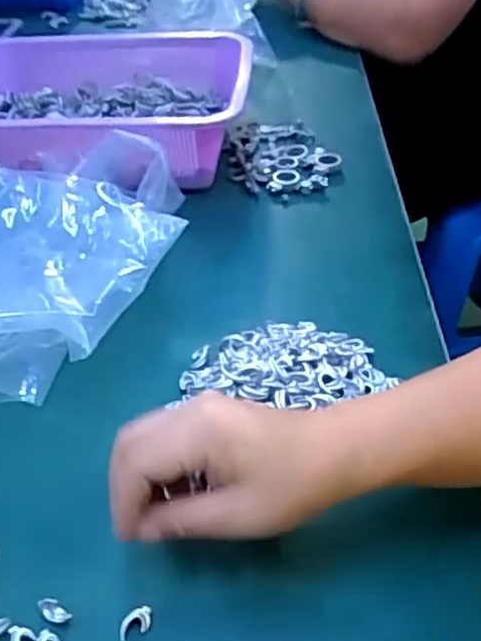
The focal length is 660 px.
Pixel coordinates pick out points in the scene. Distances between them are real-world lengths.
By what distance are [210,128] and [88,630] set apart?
42.9 centimetres

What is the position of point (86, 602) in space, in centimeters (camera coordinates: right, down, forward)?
(-8.1, 14.8, 32.6)

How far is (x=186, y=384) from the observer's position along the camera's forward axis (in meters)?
0.449

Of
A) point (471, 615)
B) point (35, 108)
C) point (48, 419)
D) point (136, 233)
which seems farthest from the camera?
point (35, 108)

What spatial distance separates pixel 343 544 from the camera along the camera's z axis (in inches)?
13.89

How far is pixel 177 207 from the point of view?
627 mm

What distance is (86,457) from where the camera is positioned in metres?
0.422

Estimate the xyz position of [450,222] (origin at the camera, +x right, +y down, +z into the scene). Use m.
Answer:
(0.341, -0.154, 1.140)

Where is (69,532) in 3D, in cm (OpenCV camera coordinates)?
(-10.1, 12.5, 37.1)

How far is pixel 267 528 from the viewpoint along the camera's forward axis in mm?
296

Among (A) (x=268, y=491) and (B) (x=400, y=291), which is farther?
(B) (x=400, y=291)

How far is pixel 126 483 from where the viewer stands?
303mm

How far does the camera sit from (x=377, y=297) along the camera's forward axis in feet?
1.728

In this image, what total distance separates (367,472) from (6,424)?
253 mm

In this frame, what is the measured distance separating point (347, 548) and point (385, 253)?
0.288 m

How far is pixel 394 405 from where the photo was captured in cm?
32.9

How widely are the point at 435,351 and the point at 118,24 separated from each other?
0.816 m

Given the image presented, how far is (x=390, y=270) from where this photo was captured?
0.555m

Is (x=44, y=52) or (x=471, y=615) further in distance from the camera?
(x=44, y=52)

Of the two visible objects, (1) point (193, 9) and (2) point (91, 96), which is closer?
(2) point (91, 96)

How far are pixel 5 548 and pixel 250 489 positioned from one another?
0.161 meters

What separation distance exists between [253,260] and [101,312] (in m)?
0.172

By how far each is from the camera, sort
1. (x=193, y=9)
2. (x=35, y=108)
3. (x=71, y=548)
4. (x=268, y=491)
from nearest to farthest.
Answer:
(x=268, y=491) → (x=71, y=548) → (x=35, y=108) → (x=193, y=9)
